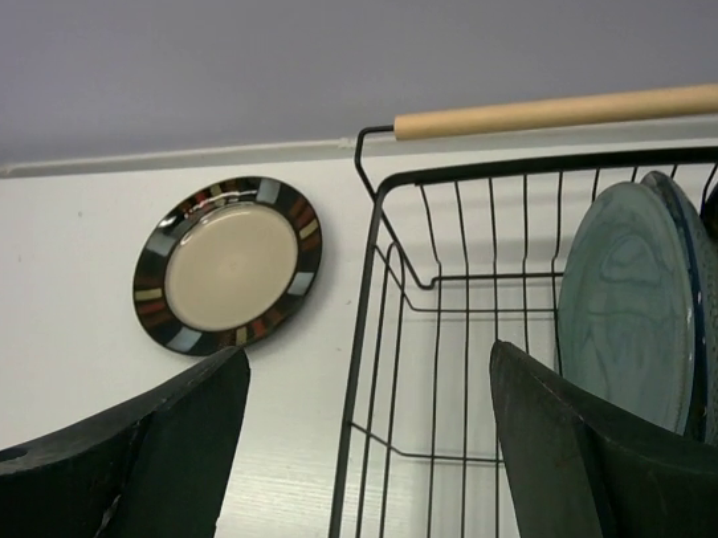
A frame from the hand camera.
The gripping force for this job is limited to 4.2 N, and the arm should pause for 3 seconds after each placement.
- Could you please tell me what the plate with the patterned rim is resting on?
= The plate with the patterned rim is lying on the white surface, next to the wire rack.
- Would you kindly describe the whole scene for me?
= A wire dish rack stands on a pale surface, with dishes standing upright at its right side. A round plate with a patterned rim lies flat to the left of the rack. Two dark gripper fingers reach in from the bottom of the view.
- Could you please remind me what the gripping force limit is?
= 4.2 N
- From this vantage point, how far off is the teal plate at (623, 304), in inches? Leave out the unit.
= 13.3
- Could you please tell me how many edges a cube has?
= 12 edges
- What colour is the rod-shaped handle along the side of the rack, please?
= Light tan, like pale wood
